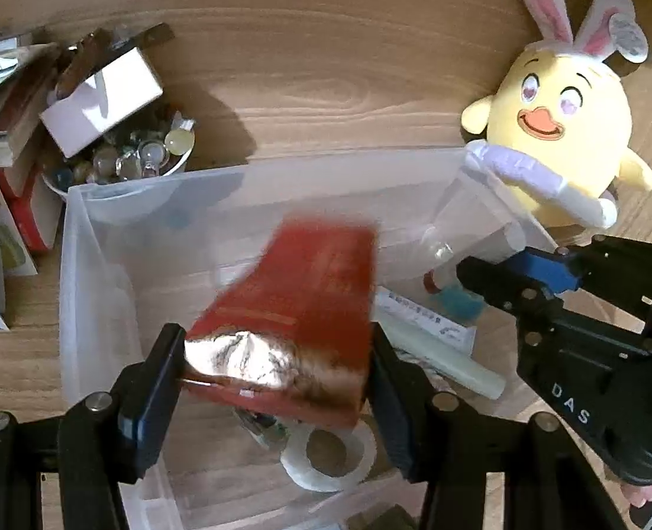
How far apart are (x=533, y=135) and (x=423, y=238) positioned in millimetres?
139

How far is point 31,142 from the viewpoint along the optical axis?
155 mm

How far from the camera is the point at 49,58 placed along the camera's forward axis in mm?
150

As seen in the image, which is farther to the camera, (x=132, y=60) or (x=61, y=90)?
(x=132, y=60)

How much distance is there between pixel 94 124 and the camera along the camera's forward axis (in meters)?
0.165

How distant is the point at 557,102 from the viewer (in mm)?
244

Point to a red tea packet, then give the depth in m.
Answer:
(303, 307), 0.116 m

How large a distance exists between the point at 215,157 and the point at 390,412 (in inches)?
10.67

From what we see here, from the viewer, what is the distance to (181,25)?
20.1 cm

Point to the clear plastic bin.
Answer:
(84, 271)

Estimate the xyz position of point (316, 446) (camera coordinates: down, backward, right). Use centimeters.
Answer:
(8.0, -14.7, -0.2)

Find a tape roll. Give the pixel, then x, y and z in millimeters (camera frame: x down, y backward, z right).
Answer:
(327,455), at (84, -145, 3)

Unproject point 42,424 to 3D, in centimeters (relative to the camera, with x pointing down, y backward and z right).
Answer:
(4.1, -6.2, -6.6)

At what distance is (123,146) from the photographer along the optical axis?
0.189 meters

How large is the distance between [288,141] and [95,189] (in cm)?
20.1

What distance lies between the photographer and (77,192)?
0.137m

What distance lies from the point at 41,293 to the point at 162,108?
151mm

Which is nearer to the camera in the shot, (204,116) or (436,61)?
(204,116)

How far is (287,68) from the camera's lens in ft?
0.851

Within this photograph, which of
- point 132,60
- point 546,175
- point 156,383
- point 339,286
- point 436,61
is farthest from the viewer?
point 436,61
